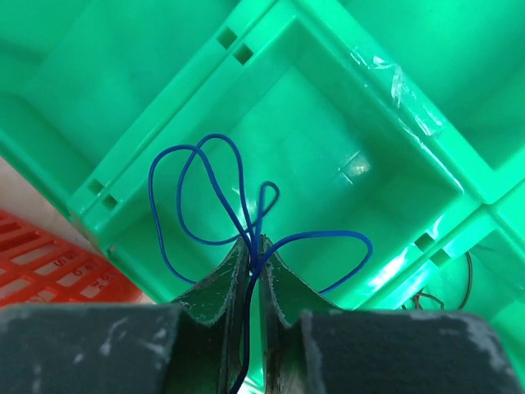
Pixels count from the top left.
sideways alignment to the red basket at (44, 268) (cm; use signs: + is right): -12.4
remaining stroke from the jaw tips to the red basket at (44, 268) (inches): 0.3
